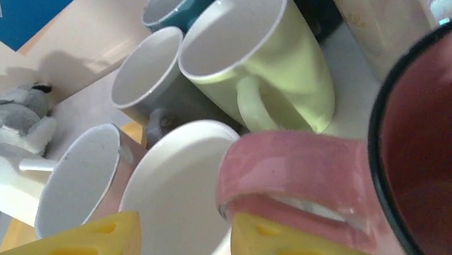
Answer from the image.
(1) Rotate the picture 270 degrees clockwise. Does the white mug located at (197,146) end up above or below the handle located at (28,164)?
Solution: above
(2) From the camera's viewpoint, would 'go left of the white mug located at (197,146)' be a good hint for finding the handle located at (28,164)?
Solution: yes
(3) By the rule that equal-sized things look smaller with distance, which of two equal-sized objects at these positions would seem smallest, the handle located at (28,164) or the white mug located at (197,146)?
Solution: the handle
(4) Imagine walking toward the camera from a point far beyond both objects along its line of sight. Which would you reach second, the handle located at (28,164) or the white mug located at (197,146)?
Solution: the white mug
